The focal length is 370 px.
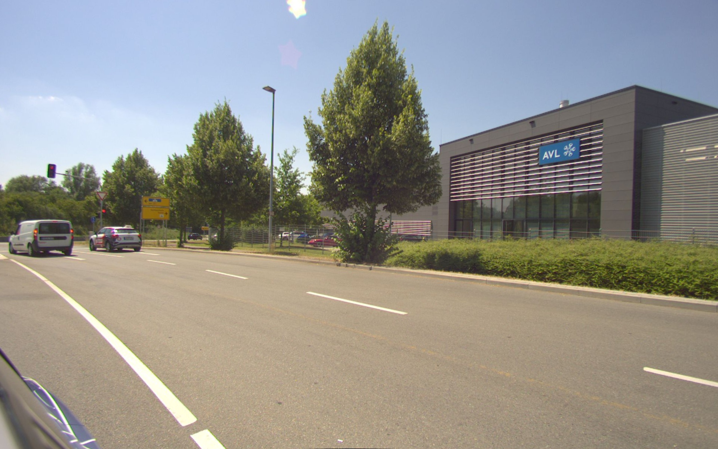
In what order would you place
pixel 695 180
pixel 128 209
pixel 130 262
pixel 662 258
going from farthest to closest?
pixel 128 209, pixel 695 180, pixel 130 262, pixel 662 258

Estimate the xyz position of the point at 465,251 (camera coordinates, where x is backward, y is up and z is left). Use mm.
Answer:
(-15194, -1106, -4541)

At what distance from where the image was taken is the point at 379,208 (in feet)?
43.6

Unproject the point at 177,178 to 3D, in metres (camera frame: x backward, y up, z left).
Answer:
(-24.33, 2.85, 11.45)

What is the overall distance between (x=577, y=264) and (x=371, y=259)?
6566mm

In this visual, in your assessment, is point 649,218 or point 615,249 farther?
point 649,218

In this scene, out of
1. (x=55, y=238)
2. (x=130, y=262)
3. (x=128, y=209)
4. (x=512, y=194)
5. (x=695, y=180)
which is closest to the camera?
(x=130, y=262)

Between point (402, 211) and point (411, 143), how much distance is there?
3.56 meters

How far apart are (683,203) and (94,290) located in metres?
28.8

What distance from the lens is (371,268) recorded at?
11.9 metres

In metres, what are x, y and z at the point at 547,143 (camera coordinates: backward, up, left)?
(-29.65, 6.17, -15.44)

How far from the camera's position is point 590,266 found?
1122 cm

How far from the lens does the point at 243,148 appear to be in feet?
82.4

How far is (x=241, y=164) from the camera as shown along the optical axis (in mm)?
25649

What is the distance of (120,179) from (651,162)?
50.9 metres

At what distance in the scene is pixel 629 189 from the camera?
78.2 ft

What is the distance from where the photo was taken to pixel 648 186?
23.7 m

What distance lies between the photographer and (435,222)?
161ft

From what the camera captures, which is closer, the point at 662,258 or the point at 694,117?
the point at 662,258

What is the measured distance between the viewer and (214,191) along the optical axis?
2423 cm

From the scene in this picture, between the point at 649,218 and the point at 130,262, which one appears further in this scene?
the point at 649,218

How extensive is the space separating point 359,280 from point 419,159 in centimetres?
525

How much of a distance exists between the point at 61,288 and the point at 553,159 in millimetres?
30870
